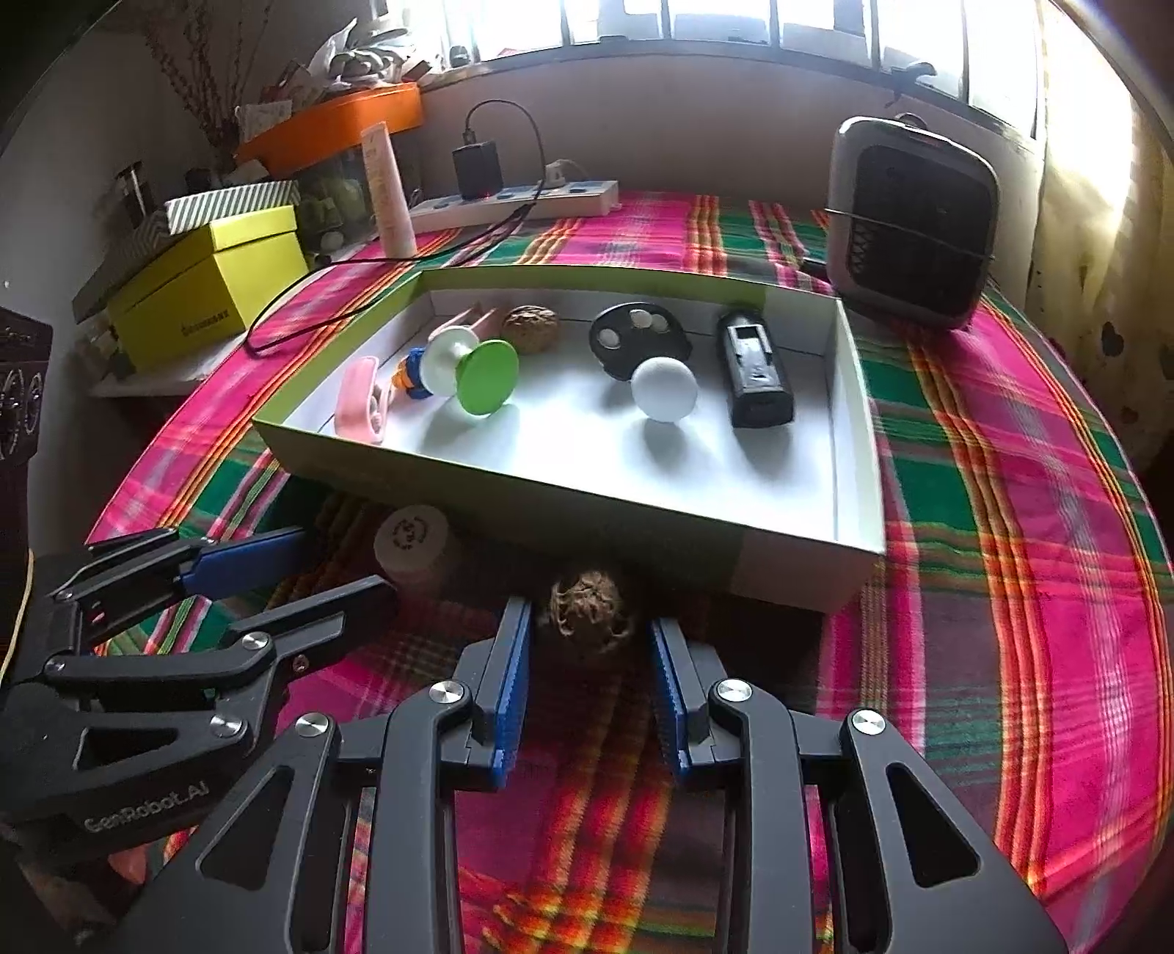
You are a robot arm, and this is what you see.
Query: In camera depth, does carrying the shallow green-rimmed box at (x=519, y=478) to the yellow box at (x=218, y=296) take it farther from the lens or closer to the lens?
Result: Farther.
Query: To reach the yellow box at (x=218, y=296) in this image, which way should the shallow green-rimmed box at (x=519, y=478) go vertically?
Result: Up.
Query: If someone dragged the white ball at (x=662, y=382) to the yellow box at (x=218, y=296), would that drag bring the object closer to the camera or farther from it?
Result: Farther.
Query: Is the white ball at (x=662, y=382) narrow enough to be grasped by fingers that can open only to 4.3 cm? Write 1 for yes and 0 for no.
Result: 1
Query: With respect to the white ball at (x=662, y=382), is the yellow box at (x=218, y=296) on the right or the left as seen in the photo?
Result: Left.
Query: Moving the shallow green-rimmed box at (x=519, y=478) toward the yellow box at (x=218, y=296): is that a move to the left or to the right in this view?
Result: Left.
